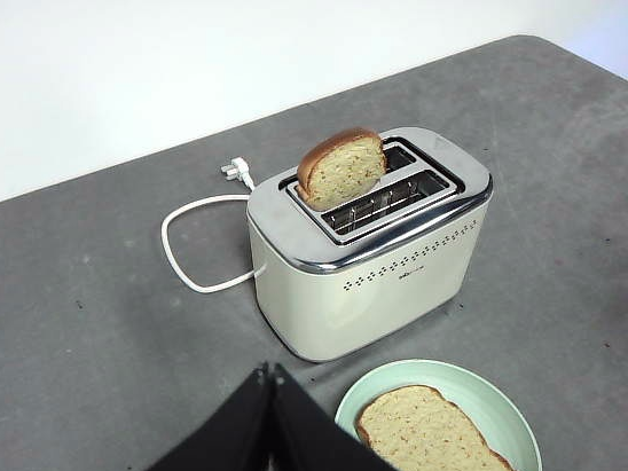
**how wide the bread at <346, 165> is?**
~6.6 centimetres

